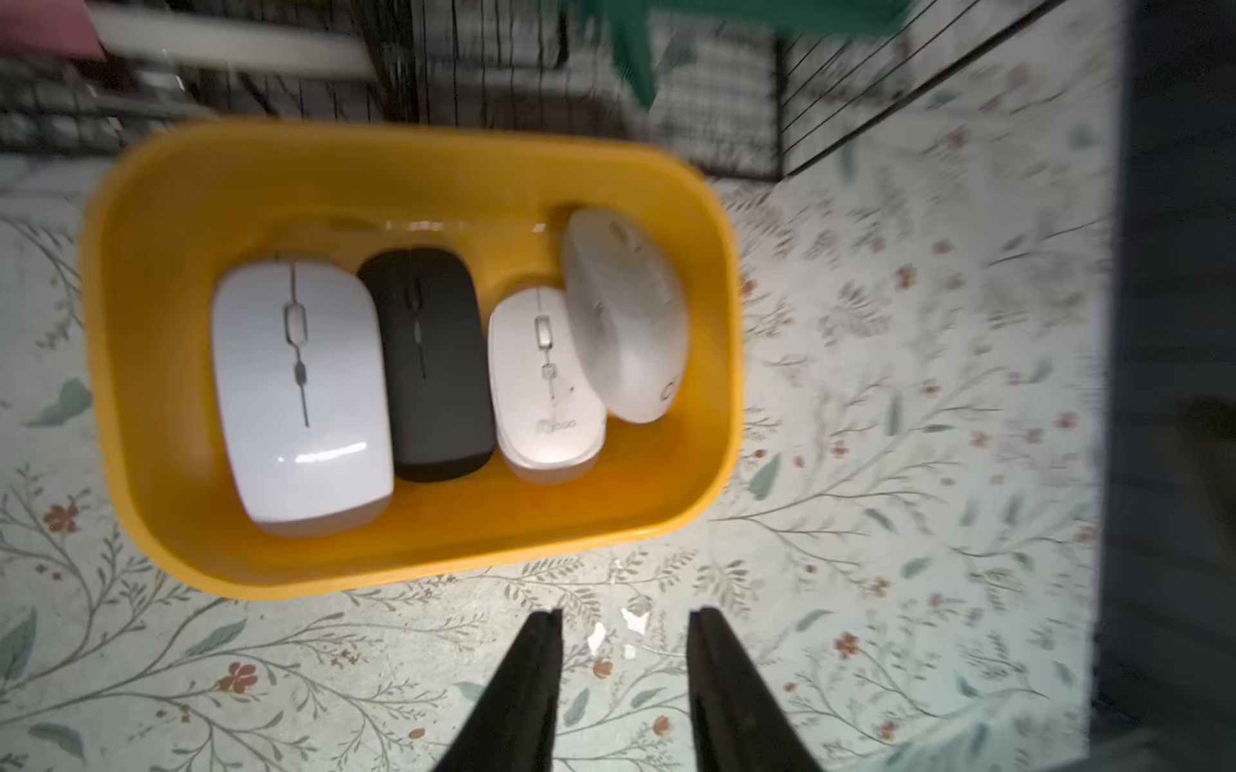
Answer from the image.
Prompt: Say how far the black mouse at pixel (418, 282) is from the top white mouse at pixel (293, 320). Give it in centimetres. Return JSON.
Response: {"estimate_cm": 5.3}

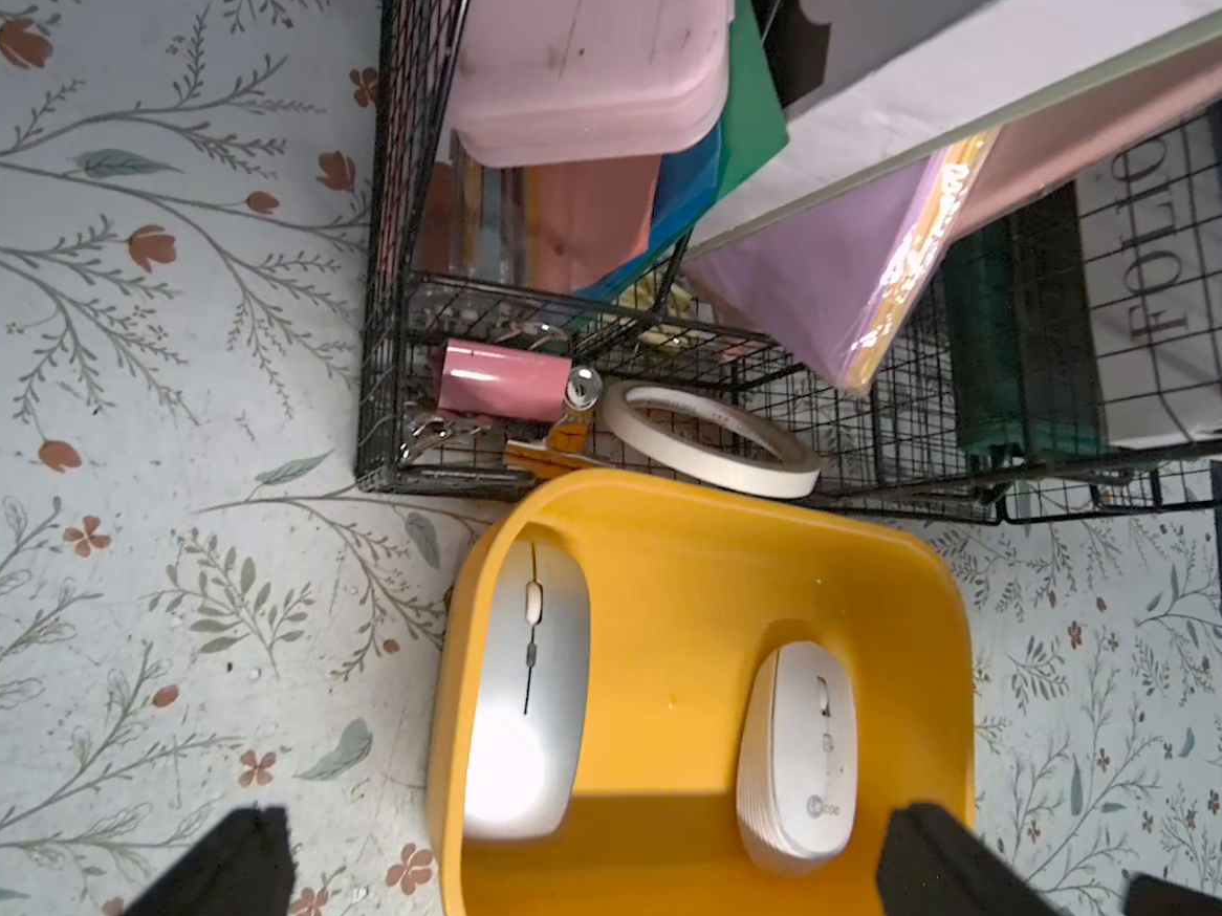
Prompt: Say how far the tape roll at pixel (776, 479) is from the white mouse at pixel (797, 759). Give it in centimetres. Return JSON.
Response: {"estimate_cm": 13.3}

